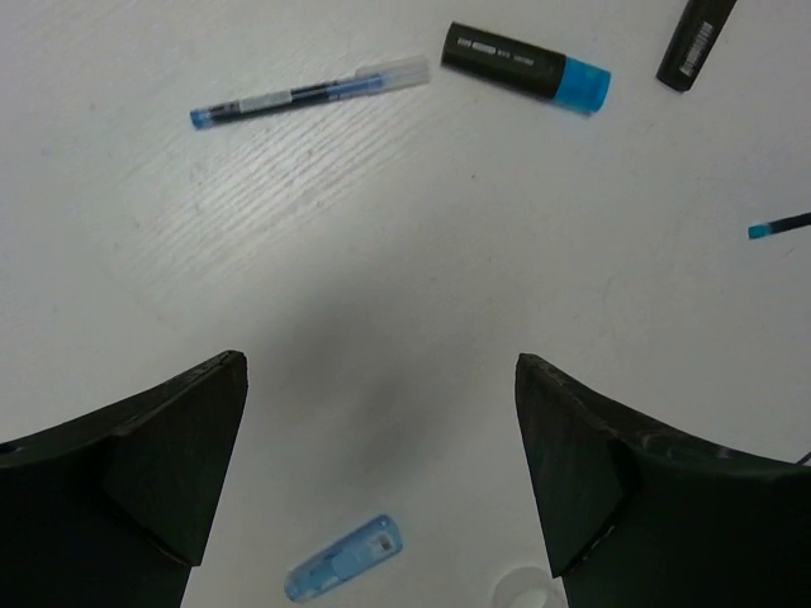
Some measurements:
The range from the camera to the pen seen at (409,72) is 11.8 in.
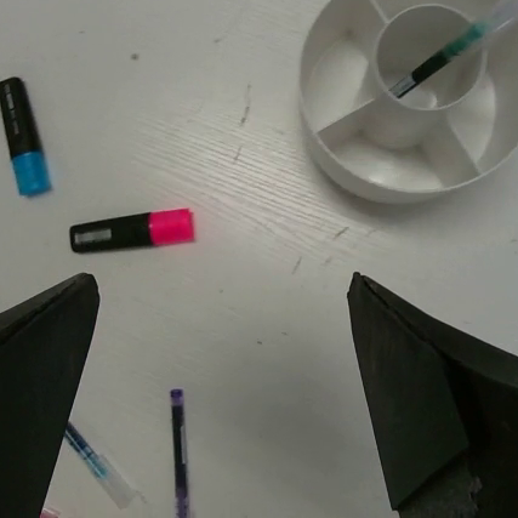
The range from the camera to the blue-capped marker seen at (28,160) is 16.0 in.
